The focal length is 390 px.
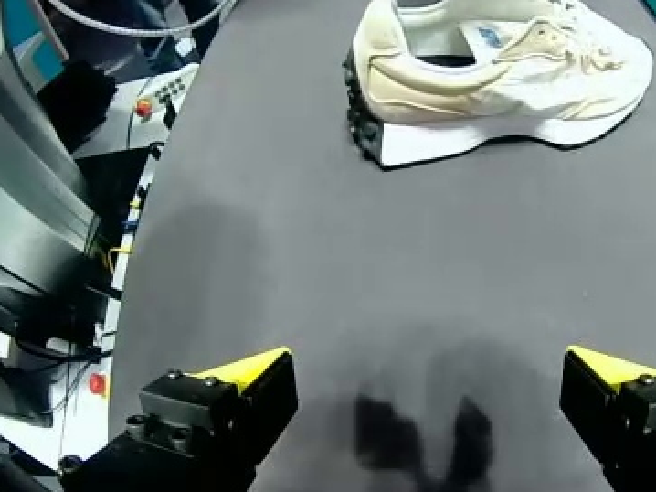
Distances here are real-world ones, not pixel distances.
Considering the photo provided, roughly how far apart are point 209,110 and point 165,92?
0.44 m

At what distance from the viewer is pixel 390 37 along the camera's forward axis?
21.4 centimetres

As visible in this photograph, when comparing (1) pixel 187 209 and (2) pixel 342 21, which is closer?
(1) pixel 187 209

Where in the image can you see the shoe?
(496, 68)

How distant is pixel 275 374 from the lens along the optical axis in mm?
99

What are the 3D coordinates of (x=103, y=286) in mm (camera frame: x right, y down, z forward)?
(-403, 76, 599)

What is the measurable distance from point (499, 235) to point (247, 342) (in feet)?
0.63

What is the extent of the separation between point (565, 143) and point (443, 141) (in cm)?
10.4

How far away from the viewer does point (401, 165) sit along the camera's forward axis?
291 mm

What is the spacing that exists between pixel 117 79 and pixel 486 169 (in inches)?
82.03

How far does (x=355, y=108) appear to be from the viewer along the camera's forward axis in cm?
27.9

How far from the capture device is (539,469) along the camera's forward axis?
0.18 m

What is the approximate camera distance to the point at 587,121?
24.9cm

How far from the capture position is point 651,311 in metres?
0.20

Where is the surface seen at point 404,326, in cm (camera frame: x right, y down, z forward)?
(4.7, 5.2, 24.1)

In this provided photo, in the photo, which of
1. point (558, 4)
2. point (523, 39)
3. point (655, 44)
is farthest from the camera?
point (655, 44)

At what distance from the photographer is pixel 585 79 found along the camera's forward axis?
229 mm

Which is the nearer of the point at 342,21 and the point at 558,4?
the point at 558,4
